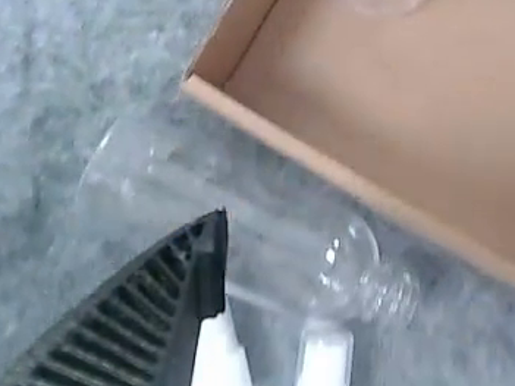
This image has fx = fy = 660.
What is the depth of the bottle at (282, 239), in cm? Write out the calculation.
Real size ≈ 13.4 cm
Endpoints: (95, 152), (416, 302)
Size in the image = √((416 - 95)² + (302 - 152)²) = 354 px
Depth = focal length × real size / size in the image = 660 × 13.4 / 354 = 25.0 cm
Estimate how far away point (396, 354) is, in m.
0.237
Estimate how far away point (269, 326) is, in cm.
24.0
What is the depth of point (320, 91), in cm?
25.6
